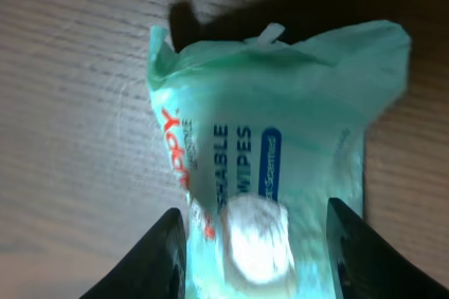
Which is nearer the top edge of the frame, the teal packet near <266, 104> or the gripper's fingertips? the teal packet near <266, 104>
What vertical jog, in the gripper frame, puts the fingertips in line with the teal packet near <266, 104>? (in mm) up 32
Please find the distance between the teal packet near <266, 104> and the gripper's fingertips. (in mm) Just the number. 36
